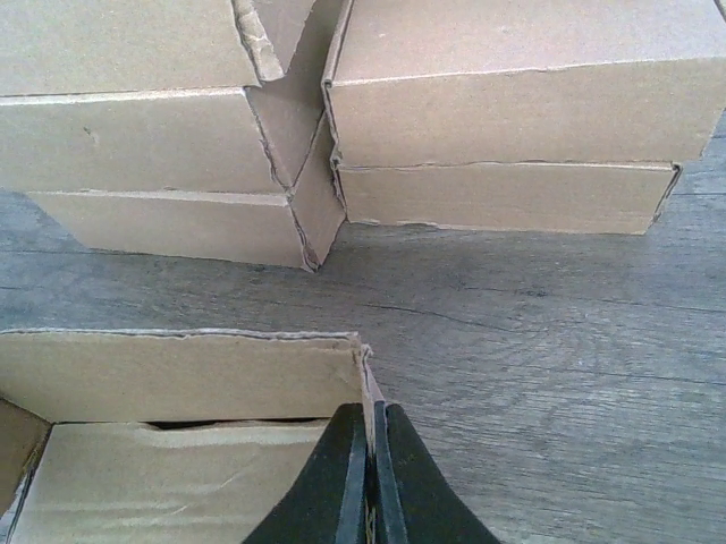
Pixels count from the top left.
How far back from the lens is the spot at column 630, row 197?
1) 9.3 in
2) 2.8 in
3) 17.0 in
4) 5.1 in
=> 1) 9.3 in
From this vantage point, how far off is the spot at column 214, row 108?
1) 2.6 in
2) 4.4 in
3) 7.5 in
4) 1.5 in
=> 3) 7.5 in
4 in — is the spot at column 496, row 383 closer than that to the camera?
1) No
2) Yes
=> 1) No
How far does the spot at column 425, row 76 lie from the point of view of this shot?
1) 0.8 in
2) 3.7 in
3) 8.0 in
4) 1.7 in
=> 3) 8.0 in
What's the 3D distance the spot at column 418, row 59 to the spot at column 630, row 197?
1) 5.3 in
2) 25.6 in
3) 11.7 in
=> 1) 5.3 in
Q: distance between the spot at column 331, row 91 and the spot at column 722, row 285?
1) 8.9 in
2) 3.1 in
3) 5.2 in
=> 1) 8.9 in
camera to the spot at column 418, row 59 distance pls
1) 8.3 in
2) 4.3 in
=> 1) 8.3 in
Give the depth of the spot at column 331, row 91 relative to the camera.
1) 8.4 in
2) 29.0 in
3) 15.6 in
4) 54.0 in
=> 1) 8.4 in
